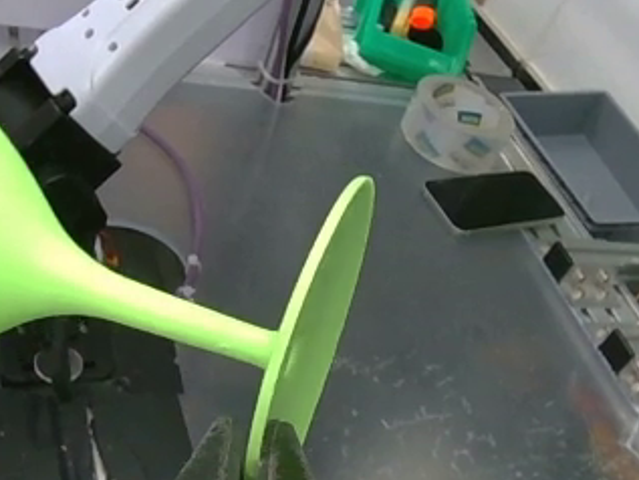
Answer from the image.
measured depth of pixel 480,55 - 3.281 m
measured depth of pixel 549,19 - 3.118 m
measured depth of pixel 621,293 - 0.768 m
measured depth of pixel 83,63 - 0.446 m
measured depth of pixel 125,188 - 0.648 m
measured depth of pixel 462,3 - 0.991 m
